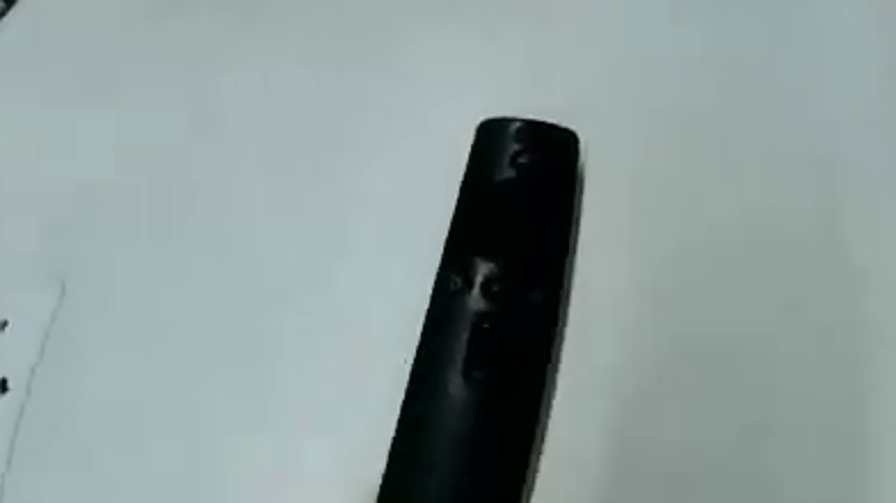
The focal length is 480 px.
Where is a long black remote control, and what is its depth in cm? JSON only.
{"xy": [449, 499], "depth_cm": 11.7}
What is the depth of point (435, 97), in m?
0.189
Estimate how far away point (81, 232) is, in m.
0.192
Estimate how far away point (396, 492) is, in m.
0.121
